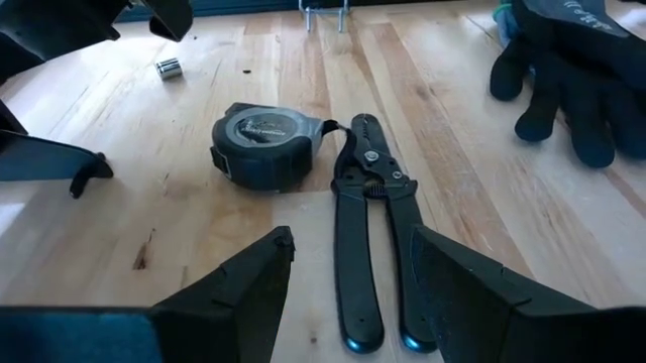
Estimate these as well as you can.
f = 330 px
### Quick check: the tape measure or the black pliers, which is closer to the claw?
the black pliers

